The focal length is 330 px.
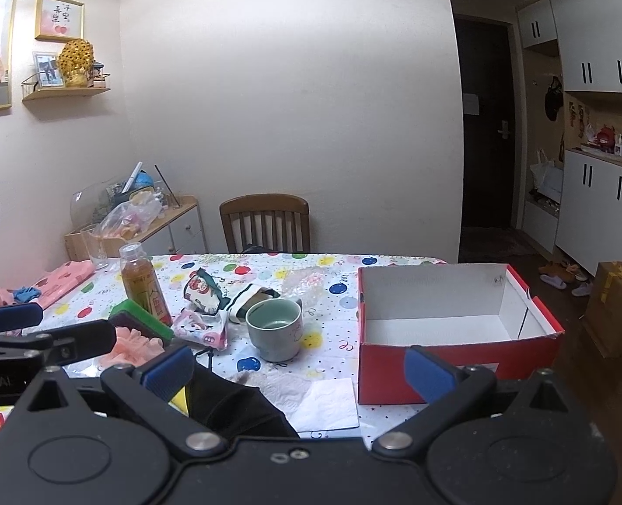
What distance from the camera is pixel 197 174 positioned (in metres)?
1.506

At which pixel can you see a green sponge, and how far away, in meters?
(141, 318), 0.475 meters

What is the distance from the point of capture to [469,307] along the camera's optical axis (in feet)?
1.788

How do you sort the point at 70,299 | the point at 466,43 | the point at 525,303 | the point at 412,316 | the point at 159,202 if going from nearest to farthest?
the point at 525,303 < the point at 412,316 < the point at 70,299 < the point at 159,202 < the point at 466,43

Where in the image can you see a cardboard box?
(620, 305)

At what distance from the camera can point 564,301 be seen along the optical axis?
1.713 metres

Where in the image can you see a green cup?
(274, 328)

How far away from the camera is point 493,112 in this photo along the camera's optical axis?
254.5cm

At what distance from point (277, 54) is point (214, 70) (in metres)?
0.302

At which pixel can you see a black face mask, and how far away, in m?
(237, 410), 0.344 m

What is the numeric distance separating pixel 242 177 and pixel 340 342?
1151mm

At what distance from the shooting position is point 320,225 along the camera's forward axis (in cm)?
154.8

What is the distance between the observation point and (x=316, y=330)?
567 millimetres

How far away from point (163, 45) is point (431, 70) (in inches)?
50.06

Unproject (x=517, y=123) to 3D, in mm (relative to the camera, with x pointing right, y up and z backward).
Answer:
(1980, 1263, -2493)

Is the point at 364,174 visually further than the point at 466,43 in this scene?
No

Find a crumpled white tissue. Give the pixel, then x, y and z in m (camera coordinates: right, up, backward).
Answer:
[289,382], at (-0.029, -0.178, -0.421)

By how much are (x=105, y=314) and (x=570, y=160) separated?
2844mm

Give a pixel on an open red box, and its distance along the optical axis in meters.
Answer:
(386, 374), 0.368 meters

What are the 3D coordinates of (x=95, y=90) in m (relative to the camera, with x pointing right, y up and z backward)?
(-0.924, 0.726, -1.060)

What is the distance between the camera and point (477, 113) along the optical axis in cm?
257.4

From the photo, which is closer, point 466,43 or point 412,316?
point 412,316

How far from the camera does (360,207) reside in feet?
4.904
